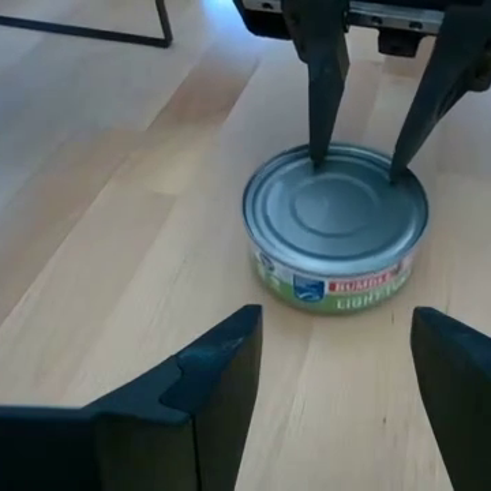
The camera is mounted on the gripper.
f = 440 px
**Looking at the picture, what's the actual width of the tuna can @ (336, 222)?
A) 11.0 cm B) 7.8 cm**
B) 7.8 cm

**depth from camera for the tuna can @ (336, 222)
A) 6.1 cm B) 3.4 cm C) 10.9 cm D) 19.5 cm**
D) 19.5 cm

